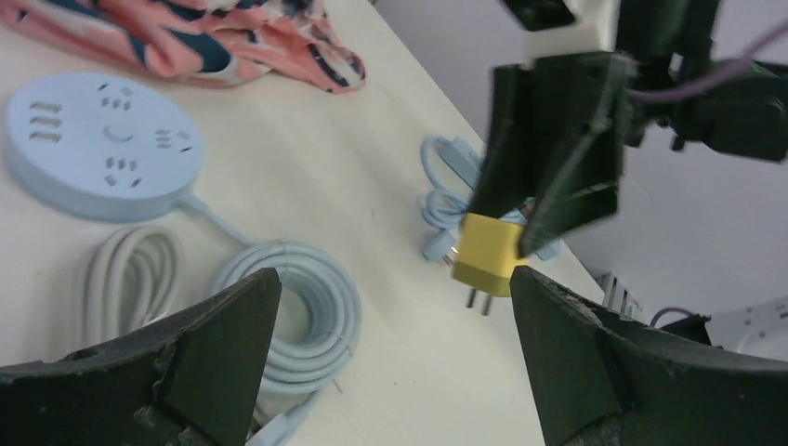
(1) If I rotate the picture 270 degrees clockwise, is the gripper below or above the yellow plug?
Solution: below
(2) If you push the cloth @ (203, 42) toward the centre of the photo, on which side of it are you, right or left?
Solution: left
